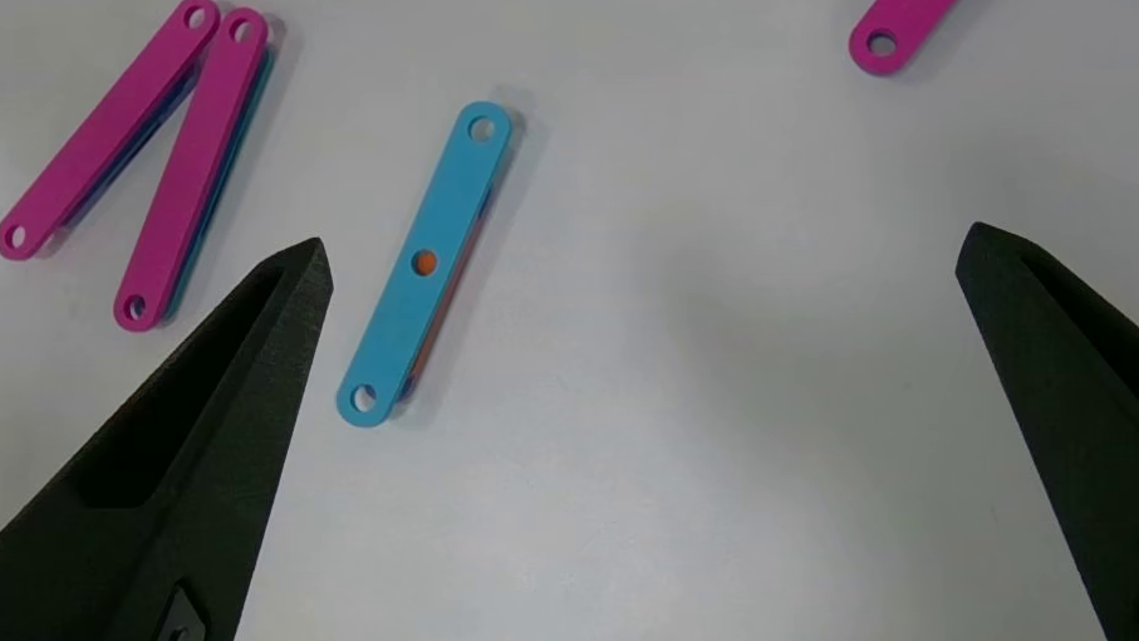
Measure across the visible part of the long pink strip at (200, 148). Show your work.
True span ≈ 12.8 cm
Edges: (132, 329), (252, 11)
Span in pixels = √((252 − 132)² + (329 − 11)²) = 340 px
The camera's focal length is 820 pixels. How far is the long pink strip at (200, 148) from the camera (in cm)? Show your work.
Distance from the camera = focal length × true span ÷ span in pixels = 820 × 12.8 ÷ 340 = 30.9 cm
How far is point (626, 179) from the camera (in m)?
0.281
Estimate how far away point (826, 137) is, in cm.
26.8
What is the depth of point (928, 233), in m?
0.257
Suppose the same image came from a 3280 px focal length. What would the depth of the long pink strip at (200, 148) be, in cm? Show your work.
Distance from the camera = focal length × true span ÷ span in pixels = 3280 × 12.8 ÷ 340 = 123.5 cm
